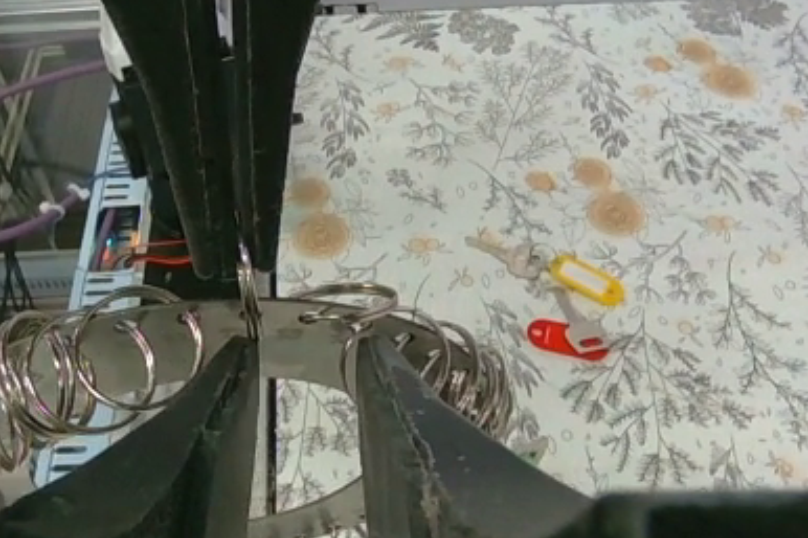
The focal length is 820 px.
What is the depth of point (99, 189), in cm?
59.4
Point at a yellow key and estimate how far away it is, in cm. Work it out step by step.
Position in the image: (568, 271)
Edges: (551, 262), (622, 298)
Apparent size = √((622 - 551)² + (298 - 262)²) = 80 px
Real size ≈ 4.9 cm
Depth = focal length × real size / apparent size = 820 × 4.9 / 80 = 50.2 cm
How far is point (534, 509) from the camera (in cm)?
7.2
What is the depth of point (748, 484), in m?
0.435
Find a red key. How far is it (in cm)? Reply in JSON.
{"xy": [549, 338], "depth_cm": 49.7}
